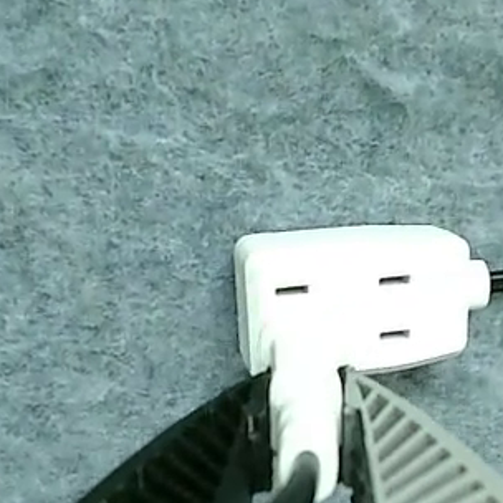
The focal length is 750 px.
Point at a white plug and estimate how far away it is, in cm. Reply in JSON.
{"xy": [364, 298], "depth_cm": 15.1}
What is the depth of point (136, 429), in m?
0.173
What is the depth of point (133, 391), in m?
0.171
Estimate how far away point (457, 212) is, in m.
0.173
